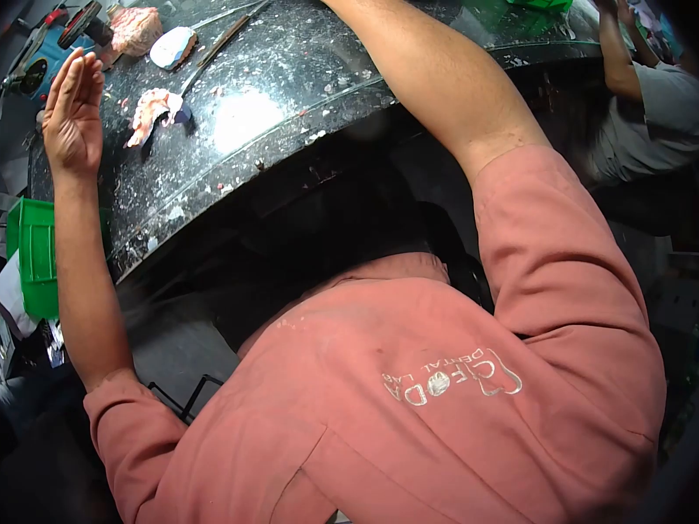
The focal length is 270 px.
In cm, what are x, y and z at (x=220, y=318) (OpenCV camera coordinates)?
(-24.7, 10.8, 46.7)

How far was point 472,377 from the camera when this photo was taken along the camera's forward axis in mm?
145

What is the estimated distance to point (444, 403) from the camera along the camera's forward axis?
143 millimetres

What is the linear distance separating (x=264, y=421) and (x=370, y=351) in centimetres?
10.1

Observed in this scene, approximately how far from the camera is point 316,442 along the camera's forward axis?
0.491 ft

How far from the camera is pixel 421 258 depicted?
421 millimetres

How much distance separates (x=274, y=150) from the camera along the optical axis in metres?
0.22

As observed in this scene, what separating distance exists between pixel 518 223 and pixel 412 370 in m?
0.12

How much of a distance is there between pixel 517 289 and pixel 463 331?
60 millimetres

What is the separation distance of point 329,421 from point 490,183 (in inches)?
8.00

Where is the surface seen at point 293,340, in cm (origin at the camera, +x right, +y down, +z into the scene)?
(-6.1, 8.5, 27.9)

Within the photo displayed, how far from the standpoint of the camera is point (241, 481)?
0.13 m

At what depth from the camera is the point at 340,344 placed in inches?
8.84

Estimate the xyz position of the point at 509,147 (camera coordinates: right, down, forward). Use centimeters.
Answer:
(11.7, -8.3, 15.8)

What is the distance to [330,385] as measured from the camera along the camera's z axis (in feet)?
0.68

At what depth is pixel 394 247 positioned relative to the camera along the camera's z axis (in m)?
0.42

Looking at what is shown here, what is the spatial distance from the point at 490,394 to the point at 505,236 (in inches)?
3.91

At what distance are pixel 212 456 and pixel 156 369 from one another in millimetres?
1245
